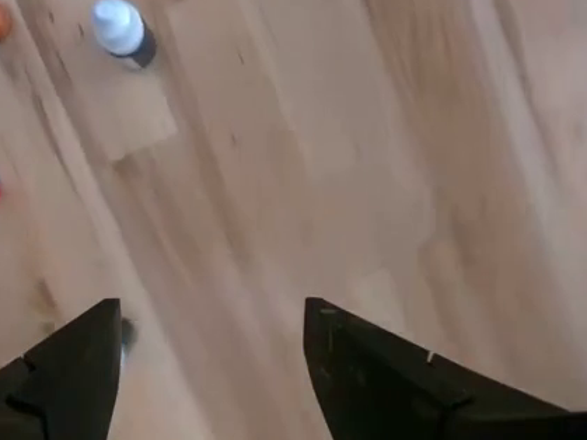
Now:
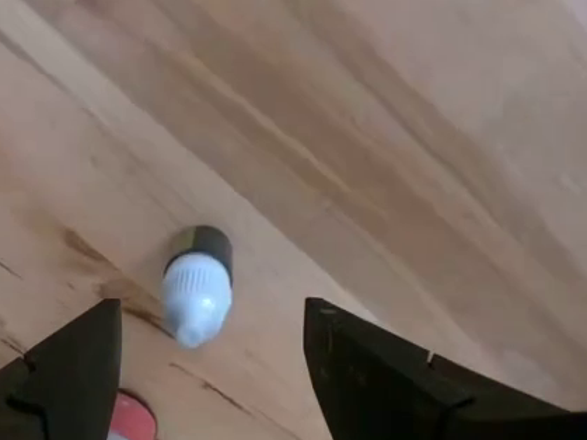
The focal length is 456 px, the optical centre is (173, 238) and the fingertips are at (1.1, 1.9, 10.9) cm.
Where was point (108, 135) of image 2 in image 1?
[96, 241]
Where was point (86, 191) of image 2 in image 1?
[65, 264]
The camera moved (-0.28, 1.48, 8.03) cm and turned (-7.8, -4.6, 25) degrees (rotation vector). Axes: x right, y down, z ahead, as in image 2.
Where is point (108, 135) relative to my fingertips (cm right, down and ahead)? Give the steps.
In image 1: (96, 241)
Lens distortion: small
Without the rotation = (96, 241) rotated by (7.8, 4.6, -25) degrees = (127, 205)
Disparity in y = 205 − 135 = 70 px
Pixels from centre = 205 − 238 = -33 px
Depth = (focal length × move down − pixels from centre × move ahead) ÷ disparity = (456 × 1.48 − (-33) × 8.03) ÷ 70 = (674.88 − (-264.99)) ÷ 70 = 939.87 ÷ 70 = 13.4 cm
Right of the camera = (x − centre x) × depth ÷ focal length = (108 − 173) × 13.4 ÷ 456 = -1.9 cm
Down from the camera = (y − centre y) × depth ÷ focal length = (135 − 238) × 13.4 ÷ 456 = -3.0 cm
Offset = (right, down, depth) − fingertips = (-1.9, -3.0, 13.4) − (1.1, 1.9, 10.9) = (-3.0, -4.9, 2.5) cm
Between the fingers? no
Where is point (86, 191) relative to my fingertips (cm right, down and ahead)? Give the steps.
In image 1: (65, 264)
Lens distortion: small
Without the rotation = (65, 264) rotated by (7.8, 4.6, -25) degrees = (110, 238)
Disparity in y = 238 − 191 = 47 px
Pixels from centre = 238 − 238 = 0 px
Depth = (focal length × move down − pixels from centre × move ahead) ÷ disparity = (456 × 1.48 − 0 × 8.03) ÷ 47 = (674.88 − 0) ÷ 47 = 674.88 ÷ 47 = 14.4 cm
Right of the camera = (x − centre x) × depth ÷ focal length = (86 − 173) × 14.4 ÷ 456 = -2.7 cm
Down from the camera = (y − centre y) × depth ÷ focal length = (191 − 238) × 14.4 ÷ 456 = -1.5 cm
Offset = (right, down, depth) − fingertips = (-2.7, -1.5, 14.4) − (1.1, 1.9, 10.9) = (-3.8, -3.4, 3.5) cm
Between the fingers? no
